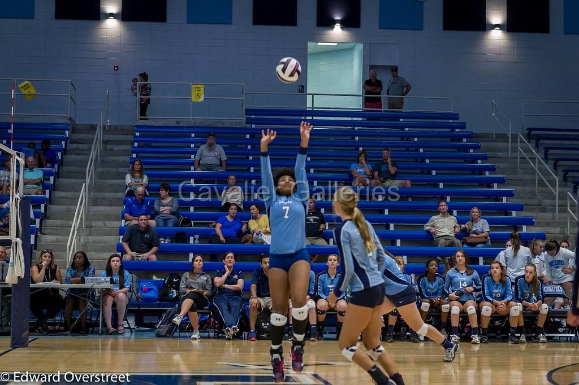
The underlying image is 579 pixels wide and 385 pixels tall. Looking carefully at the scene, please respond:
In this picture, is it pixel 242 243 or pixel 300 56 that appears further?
pixel 300 56

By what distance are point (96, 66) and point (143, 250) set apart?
8903mm

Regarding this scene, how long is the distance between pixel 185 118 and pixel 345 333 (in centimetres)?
1421

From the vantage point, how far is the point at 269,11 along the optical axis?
69.6ft

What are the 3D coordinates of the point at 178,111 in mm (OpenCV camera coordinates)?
(-3205, -2340, 20672)

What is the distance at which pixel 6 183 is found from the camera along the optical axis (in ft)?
40.3

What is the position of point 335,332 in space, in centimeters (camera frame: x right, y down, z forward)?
(85, 258, 1320)

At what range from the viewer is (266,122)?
19156 mm

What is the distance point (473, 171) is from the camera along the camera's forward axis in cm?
1775

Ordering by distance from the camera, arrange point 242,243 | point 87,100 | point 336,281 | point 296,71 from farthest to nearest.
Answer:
point 87,100 → point 242,243 → point 336,281 → point 296,71

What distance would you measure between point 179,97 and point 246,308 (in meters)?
8.42

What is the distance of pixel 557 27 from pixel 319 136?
332 inches

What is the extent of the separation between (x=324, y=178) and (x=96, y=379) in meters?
10.2

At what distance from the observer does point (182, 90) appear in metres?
20.8

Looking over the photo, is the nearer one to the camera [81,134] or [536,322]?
[536,322]

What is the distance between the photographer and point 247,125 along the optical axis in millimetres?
19172

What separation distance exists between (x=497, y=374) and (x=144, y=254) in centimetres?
747

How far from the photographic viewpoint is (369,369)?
6.07 m

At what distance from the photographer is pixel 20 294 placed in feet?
32.4

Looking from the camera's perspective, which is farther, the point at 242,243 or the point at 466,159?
the point at 466,159

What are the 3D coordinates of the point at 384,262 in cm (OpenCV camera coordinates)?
(84, 62, 634)

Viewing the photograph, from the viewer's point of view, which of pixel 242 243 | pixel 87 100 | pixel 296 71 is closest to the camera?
pixel 296 71

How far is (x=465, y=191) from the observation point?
1644cm
